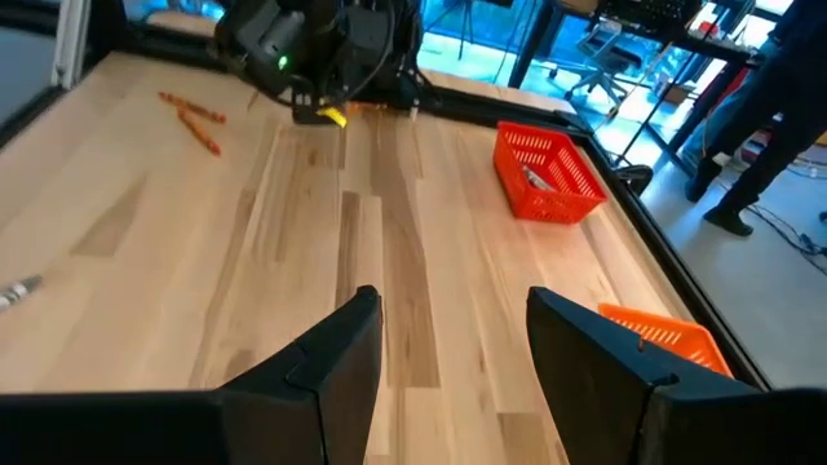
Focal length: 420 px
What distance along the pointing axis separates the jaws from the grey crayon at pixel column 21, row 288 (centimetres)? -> 16.6
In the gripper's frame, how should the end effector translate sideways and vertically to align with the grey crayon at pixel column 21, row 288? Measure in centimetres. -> left 29.7, down 8.6
